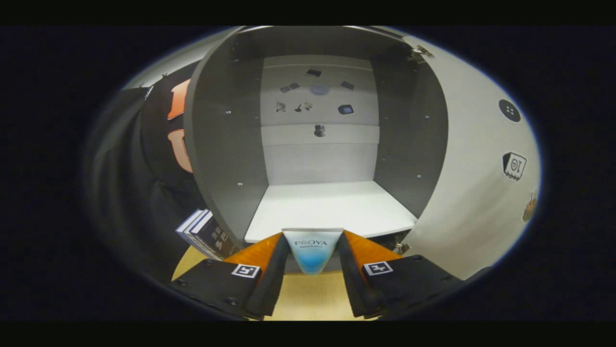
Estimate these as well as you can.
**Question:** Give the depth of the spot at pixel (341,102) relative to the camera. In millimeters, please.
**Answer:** around 407 millimeters

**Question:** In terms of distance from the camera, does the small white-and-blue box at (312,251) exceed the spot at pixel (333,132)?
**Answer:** no

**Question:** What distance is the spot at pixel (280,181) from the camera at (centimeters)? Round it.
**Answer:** around 50 centimeters

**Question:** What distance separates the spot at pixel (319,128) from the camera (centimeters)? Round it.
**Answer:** around 44 centimeters

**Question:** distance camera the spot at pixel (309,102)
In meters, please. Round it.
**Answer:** around 0.41 meters

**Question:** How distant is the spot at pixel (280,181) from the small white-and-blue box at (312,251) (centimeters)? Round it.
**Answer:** around 38 centimeters

